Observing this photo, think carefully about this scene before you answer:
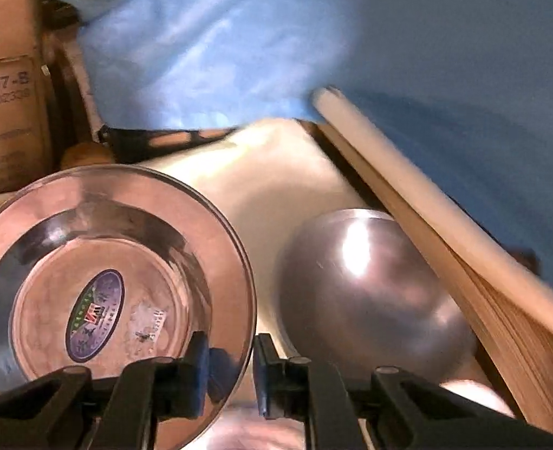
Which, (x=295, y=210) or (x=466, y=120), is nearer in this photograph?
(x=466, y=120)

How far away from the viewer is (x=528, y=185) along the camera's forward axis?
19.8cm

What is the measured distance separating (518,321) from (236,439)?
0.16 metres

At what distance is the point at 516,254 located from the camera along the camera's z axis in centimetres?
20.0

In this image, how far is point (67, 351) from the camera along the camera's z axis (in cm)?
16.3

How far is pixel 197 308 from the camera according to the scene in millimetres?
165

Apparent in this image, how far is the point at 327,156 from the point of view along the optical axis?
0.966ft

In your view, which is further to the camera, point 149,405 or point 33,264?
point 33,264

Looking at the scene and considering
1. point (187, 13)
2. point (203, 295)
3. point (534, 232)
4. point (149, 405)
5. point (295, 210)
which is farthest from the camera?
point (295, 210)

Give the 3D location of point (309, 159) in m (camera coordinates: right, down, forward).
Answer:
(0.024, -0.048, 0.296)

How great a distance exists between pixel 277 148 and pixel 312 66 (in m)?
0.07

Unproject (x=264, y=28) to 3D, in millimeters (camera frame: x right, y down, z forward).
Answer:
(-5, -129, 247)

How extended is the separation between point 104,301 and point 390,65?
211 millimetres

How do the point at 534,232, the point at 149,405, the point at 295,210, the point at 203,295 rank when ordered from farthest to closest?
the point at 295,210
the point at 534,232
the point at 203,295
the point at 149,405

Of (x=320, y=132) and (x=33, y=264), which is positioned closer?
(x=33, y=264)

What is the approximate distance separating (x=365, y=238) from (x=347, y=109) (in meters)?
0.08

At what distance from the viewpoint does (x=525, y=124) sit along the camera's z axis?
186 millimetres

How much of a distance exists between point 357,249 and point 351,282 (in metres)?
0.02

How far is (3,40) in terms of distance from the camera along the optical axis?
0.21 meters

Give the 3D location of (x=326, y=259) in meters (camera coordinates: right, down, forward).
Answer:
(0.031, 0.021, 0.251)

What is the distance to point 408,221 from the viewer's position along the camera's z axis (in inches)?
8.63

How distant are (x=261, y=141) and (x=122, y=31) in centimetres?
13.4

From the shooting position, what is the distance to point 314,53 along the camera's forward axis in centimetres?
25.6
